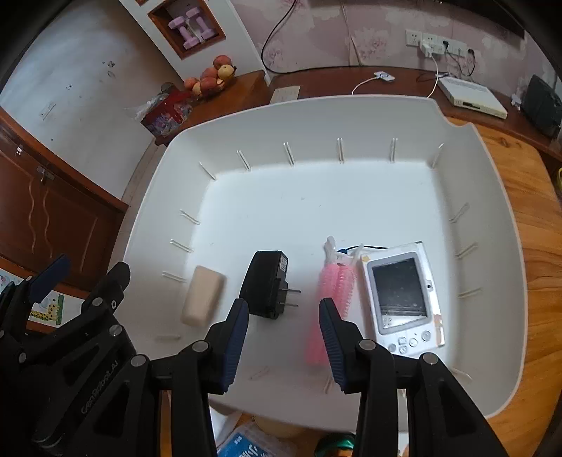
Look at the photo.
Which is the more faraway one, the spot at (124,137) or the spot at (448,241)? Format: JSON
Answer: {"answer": "spot at (124,137)"}
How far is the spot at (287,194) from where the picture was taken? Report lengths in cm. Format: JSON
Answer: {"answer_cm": 23.6}
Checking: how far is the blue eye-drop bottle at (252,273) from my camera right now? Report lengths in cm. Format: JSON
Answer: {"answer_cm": null}
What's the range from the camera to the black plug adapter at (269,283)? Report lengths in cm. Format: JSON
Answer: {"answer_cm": 18.1}
